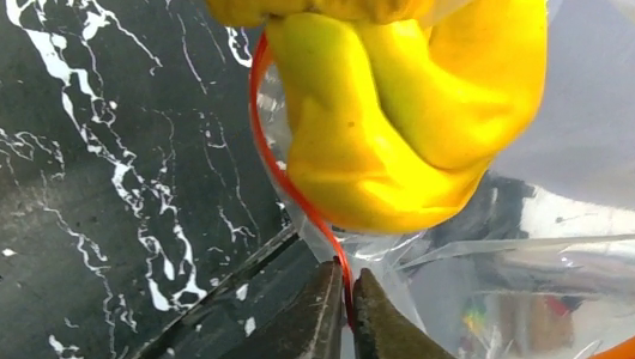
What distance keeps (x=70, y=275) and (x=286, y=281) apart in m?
0.190

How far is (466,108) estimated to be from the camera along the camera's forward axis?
0.113 metres

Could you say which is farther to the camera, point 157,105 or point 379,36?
point 157,105

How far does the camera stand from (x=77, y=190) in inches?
11.56

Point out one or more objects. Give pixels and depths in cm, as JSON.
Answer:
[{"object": "yellow banana", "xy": [394, 115], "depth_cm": 11.3}]

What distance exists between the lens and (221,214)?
38.0 centimetres

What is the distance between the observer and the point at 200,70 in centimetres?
36.1

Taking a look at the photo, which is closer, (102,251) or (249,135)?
(102,251)

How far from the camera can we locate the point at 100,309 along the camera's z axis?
0.307 metres

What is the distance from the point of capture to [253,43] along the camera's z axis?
400 millimetres

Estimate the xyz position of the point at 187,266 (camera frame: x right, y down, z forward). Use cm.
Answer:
(-8.8, 5.9, 35.7)

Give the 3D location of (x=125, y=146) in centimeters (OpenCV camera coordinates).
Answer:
(-11.3, -1.9, 31.6)

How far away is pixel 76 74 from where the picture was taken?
291mm

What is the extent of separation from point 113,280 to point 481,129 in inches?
10.35

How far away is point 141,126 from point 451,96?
9.96 inches

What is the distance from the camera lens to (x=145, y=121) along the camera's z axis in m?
0.327

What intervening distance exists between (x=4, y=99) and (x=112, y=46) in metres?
0.068

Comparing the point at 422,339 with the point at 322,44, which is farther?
the point at 322,44
